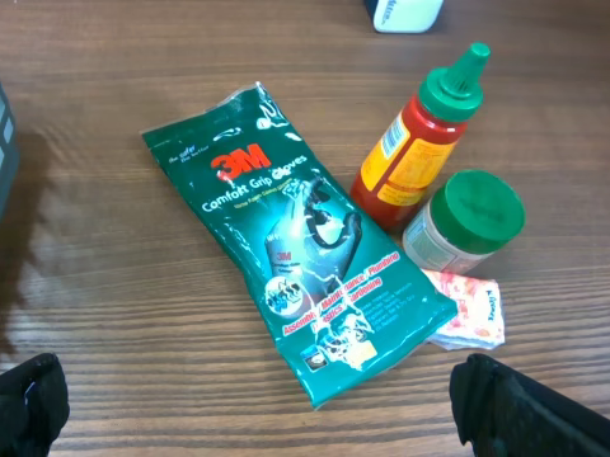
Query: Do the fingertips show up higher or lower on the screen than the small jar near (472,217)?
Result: Lower.
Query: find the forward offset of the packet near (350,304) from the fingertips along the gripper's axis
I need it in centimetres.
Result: 19.2
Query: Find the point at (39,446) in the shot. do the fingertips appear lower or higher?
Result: Higher.
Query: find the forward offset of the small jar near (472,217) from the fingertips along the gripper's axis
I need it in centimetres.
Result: 21.1
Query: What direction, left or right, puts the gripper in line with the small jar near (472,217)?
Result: right
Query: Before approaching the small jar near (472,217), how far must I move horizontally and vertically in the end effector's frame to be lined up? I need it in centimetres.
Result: right by 15.5 and down by 5.6
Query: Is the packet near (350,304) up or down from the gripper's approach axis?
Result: down
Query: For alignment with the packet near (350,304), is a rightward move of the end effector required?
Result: Yes.
